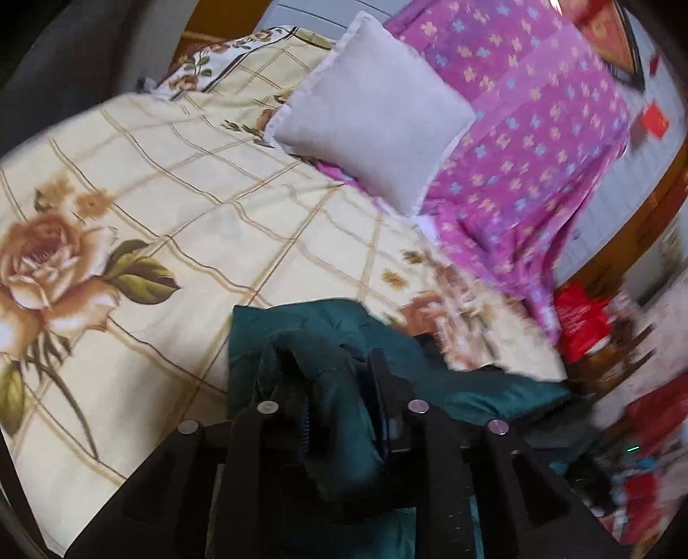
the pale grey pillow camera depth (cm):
44.8
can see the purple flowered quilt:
yes
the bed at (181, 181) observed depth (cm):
26.3
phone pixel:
not in the image
